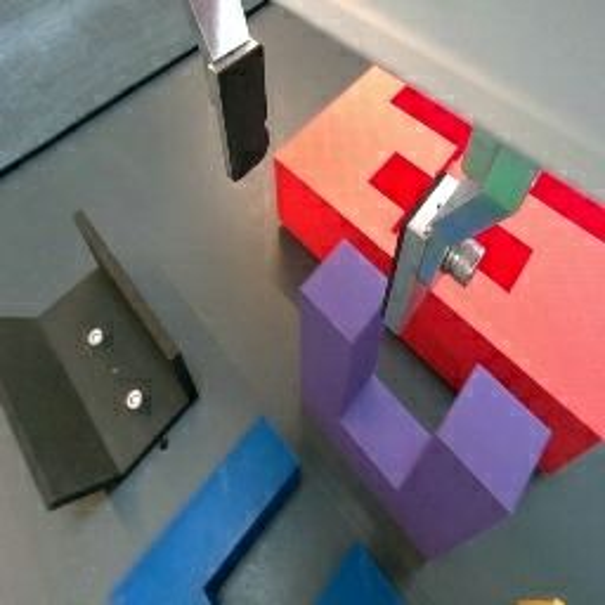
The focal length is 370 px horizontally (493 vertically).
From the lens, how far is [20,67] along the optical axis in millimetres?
346

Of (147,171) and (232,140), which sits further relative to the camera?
(147,171)

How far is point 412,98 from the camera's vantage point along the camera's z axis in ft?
1.041

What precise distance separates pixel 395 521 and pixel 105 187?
1.030 ft

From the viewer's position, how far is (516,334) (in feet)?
0.658

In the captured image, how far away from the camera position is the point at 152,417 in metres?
0.235

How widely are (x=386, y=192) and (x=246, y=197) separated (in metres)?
0.120

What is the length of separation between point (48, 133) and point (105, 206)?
102 mm

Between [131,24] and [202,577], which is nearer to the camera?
[202,577]

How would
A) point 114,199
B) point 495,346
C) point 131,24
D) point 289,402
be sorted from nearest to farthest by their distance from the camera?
1. point 495,346
2. point 289,402
3. point 114,199
4. point 131,24

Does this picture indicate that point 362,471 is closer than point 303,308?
No

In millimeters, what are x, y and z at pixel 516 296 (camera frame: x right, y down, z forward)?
(127, -2, 211)

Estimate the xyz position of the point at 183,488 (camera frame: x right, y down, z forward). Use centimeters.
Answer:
(-6.8, 8.5, 22.2)

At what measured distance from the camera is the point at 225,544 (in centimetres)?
18.2

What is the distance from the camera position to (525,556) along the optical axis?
20.4cm

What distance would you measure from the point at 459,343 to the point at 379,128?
0.448 feet

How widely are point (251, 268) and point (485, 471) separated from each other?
204 mm

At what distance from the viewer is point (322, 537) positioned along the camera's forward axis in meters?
0.210

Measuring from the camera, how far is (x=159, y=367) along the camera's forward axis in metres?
0.250

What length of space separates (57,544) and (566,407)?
0.281m

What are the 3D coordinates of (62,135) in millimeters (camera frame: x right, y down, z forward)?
(-235, -126, 368)

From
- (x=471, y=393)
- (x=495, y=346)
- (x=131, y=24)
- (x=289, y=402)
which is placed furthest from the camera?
(x=131, y=24)

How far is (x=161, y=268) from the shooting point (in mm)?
294
